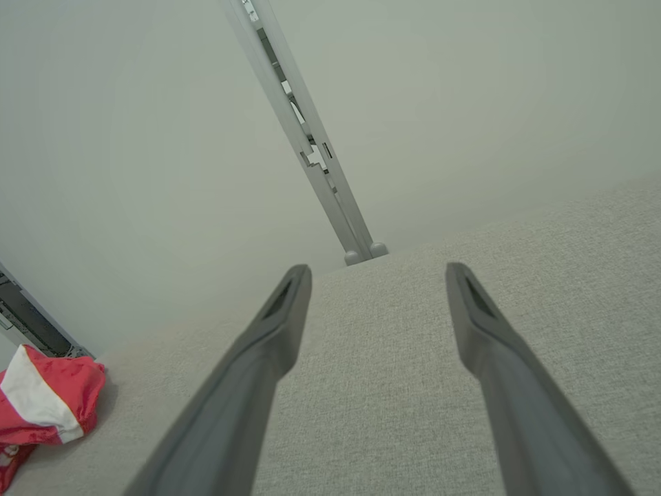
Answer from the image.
which one is more distant the surface at <78, 468> or the surface at <187, 148>
=> the surface at <187, 148>
Range to the surface at <345, 401>? Roughly is fine.
=> approx. 273 millimeters
how far the surface at <576, 166> from the surface at <179, 156>
Roughly is fine.
=> approx. 871 millimeters
